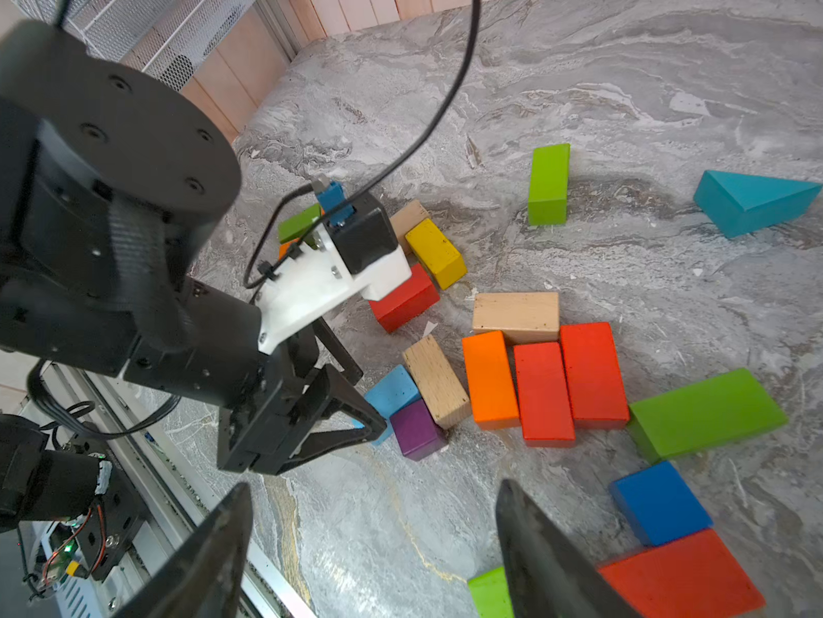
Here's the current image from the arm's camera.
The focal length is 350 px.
Prompt: Length of the green brick at (547,184) (longest side), in millimeters?
Response: 68mm

Prompt: So how far is the small green block at (488,595) from the teal wedge at (752,201), in millimeters?
Response: 283mm

Prompt: If I drew a straight line from the orange brick at (488,379) to the green brick at (547,184), how long would it be, in millimeters?
Response: 169mm

